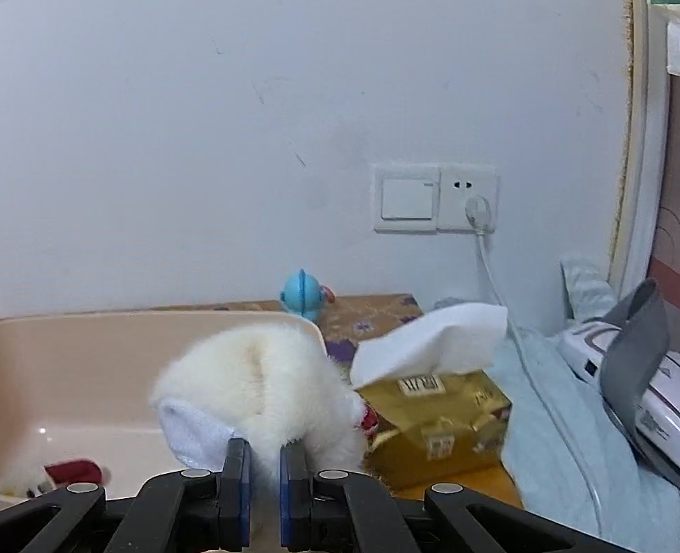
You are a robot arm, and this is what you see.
depth at the spot at column 533, row 58 - 62 cm.
lens-to-spot at column 309, row 21 distance - 57 cm.
the spot at column 155, row 273 observed depth - 66 cm.
estimated depth of the spot at column 261, row 421 - 13 cm.
the spot at column 164, row 141 camera distance - 59 cm.
the spot at column 346, row 320 z distance from camera - 63 cm.
the spot at column 174, row 120 camera depth - 59 cm.
